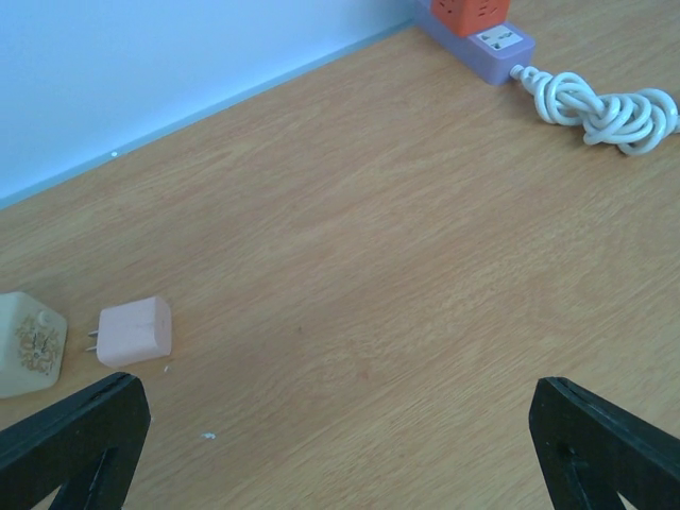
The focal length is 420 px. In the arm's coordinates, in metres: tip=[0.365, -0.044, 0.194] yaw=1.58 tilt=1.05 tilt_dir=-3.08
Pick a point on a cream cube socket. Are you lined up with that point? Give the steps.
Cream cube socket: at (135, 329)
Where the gripper would land if it went straight down: (372, 482)
Error right in the picture: about -0.160 m
Error up in the picture: about 0.090 m
Picture right, in the arm's axes = (cos(yaw), sin(yaw)) = (cos(1.58), sin(1.58)) = (-0.009, 1.000)
Picture up, in the arm's axes = (-sin(yaw), cos(yaw)) = (-1.000, -0.009)
Move = error right * picture right + error up * picture up = -0.160 * (-0.009, 1.000) + 0.090 * (-1.000, -0.009) = (-0.089, -0.161) m
New position = tip + move = (0.365, -0.044) + (-0.089, -0.161) = (0.276, -0.205) m
Distance to move = sqrt((-0.089)^2 + (-0.161)^2) = 0.184 m
Lined up (within 0.02 m)? 0.184 >= 0.02, so no
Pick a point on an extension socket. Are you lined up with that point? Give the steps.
Extension socket: at (465, 18)
Where the gripper would land if it went straight down: (372, 482)
Error right in the picture: about 0.111 m
Error up in the picture: about 0.400 m
Picture right, in the arm's axes = (cos(yaw), sin(yaw)) = (cos(1.58), sin(1.58)) = (-0.009, 1.000)
Picture up, in the arm's axes = (-sin(yaw), cos(yaw)) = (-1.000, -0.009)
Move = error right * picture right + error up * picture up = 0.111 * (-0.009, 1.000) + 0.400 * (-1.000, -0.009) = (-0.401, 0.107) m
New position = tip + move = (0.365, -0.044) + (-0.401, 0.107) = (-0.036, 0.063) m
Distance to move = sqrt((-0.401)^2 + 0.107^2) = 0.415 m
Lined up (within 0.02 m)? 0.415 >= 0.02, so no
